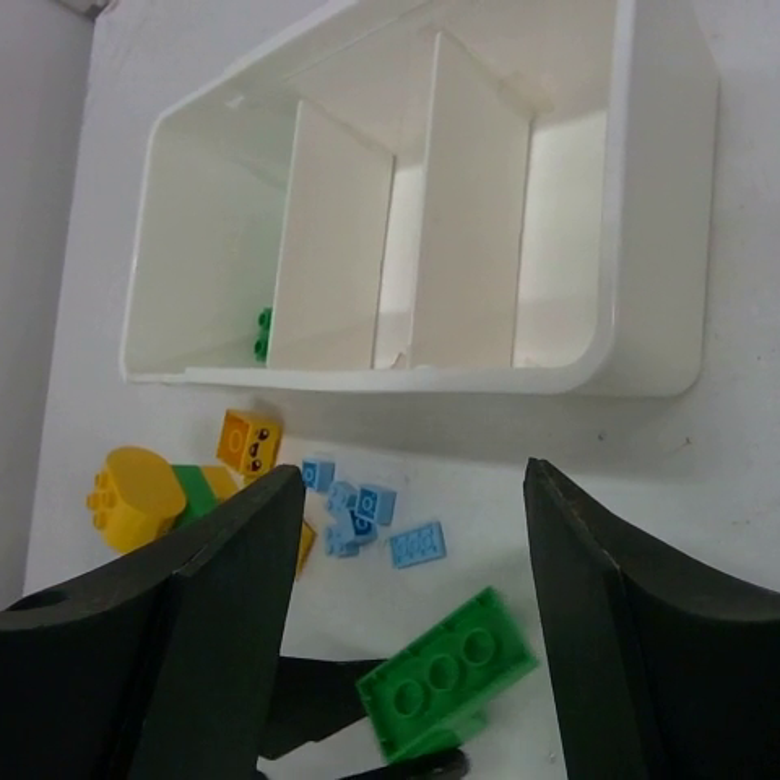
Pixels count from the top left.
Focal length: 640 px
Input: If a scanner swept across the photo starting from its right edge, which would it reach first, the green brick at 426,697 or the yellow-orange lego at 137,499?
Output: the green brick
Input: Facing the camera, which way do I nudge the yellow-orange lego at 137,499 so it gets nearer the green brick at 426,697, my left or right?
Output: left
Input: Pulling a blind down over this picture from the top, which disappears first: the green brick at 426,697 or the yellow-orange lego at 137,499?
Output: the yellow-orange lego
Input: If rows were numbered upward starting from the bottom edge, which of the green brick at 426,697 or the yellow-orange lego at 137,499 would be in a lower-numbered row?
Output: the green brick
